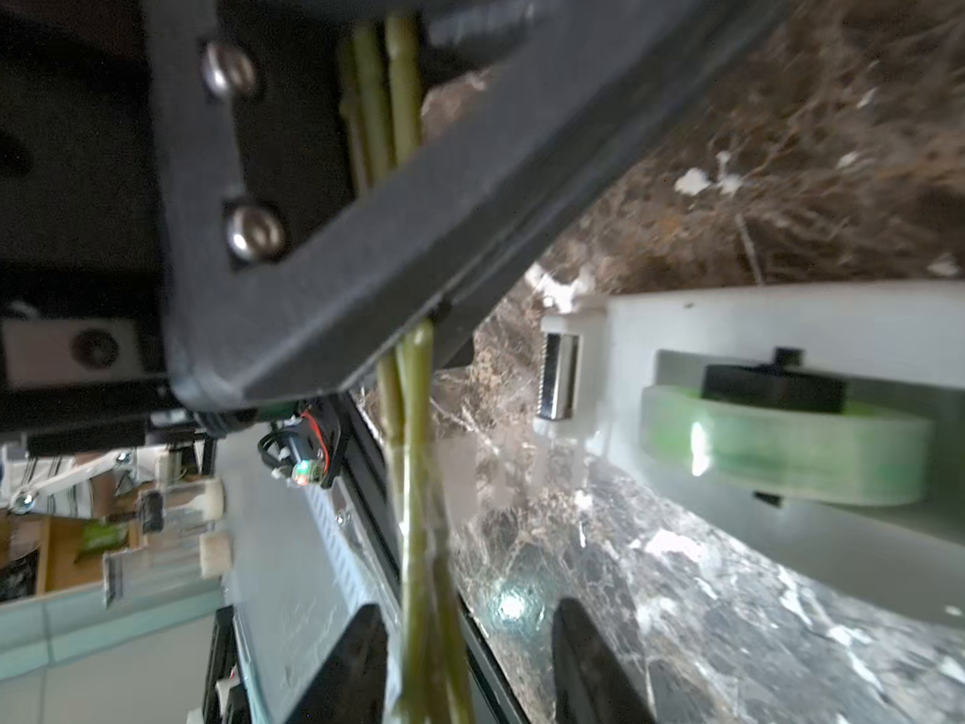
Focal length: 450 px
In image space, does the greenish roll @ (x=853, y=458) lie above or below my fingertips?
above
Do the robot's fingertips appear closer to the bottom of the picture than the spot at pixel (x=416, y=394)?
yes
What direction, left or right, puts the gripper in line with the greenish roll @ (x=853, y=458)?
right
